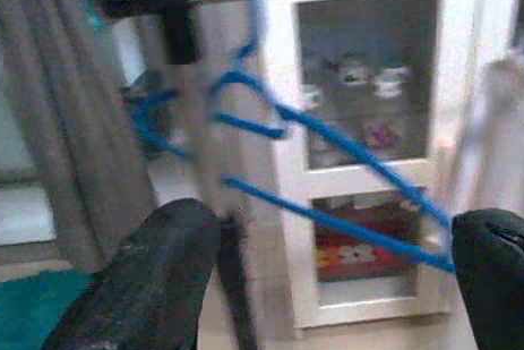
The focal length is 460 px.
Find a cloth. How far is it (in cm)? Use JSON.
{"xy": [68, 107], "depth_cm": 95.6}
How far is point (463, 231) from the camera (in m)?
0.09
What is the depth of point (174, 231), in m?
0.08
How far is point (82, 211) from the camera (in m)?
1.10
